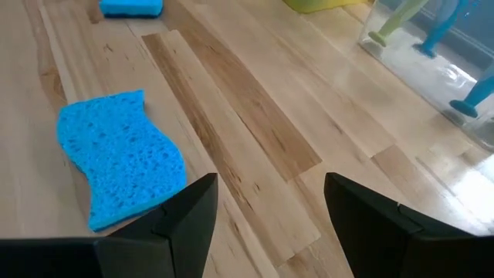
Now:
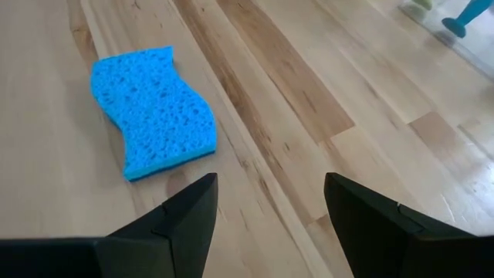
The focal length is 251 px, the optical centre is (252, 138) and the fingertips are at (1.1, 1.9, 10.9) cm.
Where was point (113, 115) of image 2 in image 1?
[79, 163]
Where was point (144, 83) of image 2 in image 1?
[113, 128]
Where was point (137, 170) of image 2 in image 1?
[103, 219]
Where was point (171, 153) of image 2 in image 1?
[139, 200]
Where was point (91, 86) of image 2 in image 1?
[57, 133]
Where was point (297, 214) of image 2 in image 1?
[268, 256]
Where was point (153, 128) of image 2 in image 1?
[122, 174]
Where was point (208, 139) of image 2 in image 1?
[177, 183]
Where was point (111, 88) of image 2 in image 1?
[78, 134]
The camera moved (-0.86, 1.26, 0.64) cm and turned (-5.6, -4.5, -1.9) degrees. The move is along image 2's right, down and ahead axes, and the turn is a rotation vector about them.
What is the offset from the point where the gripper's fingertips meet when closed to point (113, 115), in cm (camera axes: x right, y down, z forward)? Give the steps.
Match in image 1: (79, 163)
Lens distortion: small
With the camera's turn undone = (79, 163) rotated by (5.6, 4.5, 1.9) degrees = (107, 133)
Disparity in y = 133 − 115 = 18 px
Pixels from centre = 133 − 138 = -5 px
Depth = (focal length × move down − pixels from centre × move ahead) / disparity = (251 × 1.26 − (-5) × 0.64) / 18 = (316.26 − (-3.2)) / 18 = 319.46 / 18 = 17.7 cm
Right of the camera = (x − centre x) × depth / focal length = (113 − 252) × 17.7 / 251 = -9.8 cm
Down from the camera = (y − centre y) × depth / focal length = (115 − 138) × 17.7 / 251 = -1.6 cm
Offset = (right, down, depth) − fingertips = (-9.8, -1.6, 17.7) − (1.1, 1.9, 10.9) = (-10.9, -3.5, 6.8) cm
Would the fingertips close on that exact spot? no
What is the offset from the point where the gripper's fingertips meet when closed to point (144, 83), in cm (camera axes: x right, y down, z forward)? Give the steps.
Match in image 1: (113, 128)
Lens distortion: small
With the camera's turn undone = (113, 128) rotated by (5.6, 4.5, 1.9) degrees = (137, 100)
Disparity in y = 100 − 83 = 17 px
Pixels from centre = 100 − 138 = -38 px
Depth = (focal length × move down − pixels from centre × move ahead) / disparity = (251 × 1.26 − (-38) × 0.64) / 17 = (316.26 − (-24.32)) / 17 = 340.58 / 17 = 20.0 cm
Right of the camera = (x − centre x) × depth / focal length = (144 − 252) × 20.0 / 251 = -8.6 cm
Down from the camera = (y − centre y) × depth / focal length = (83 − 138) × 20.0 / 251 = -4.4 cm
Offset = (right, down, depth) − fingertips = (-8.6, -4.4, 20.0) − (1.1, 1.9, 10.9) = (-9.7, -6.3, 9.1) cm
Would the fingertips close on that exact spot? no
